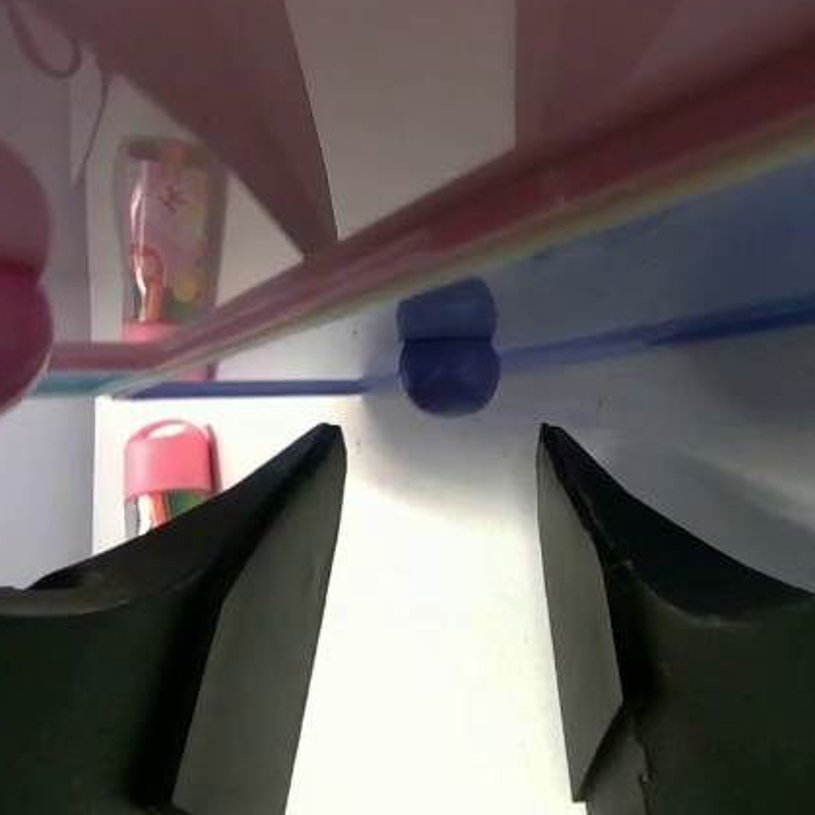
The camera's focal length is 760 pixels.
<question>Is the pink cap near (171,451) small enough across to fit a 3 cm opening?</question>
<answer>no</answer>
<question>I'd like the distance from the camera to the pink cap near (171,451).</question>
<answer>about 38.2 cm</answer>
